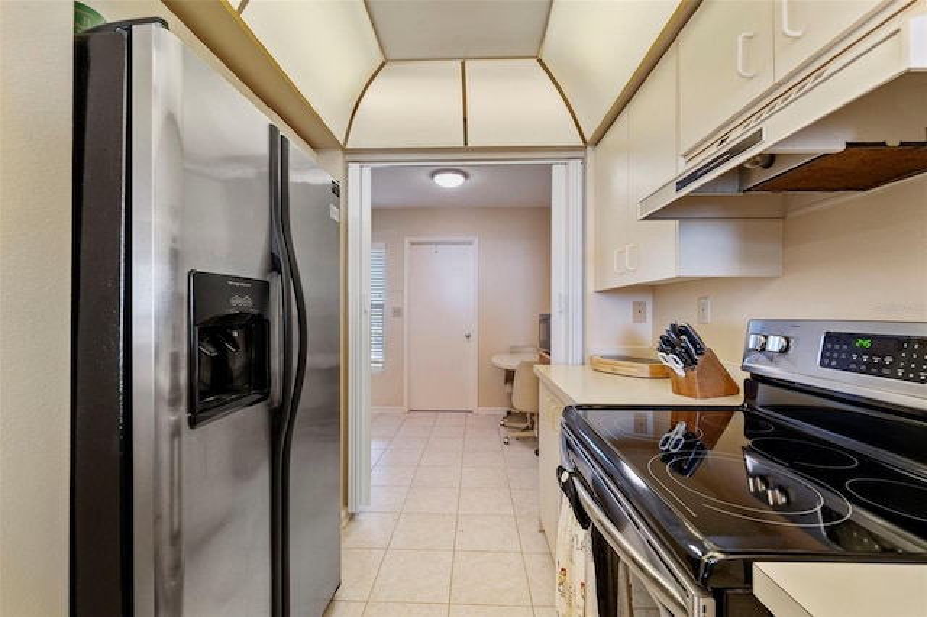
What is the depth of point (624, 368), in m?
1.766
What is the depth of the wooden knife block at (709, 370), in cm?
133.5
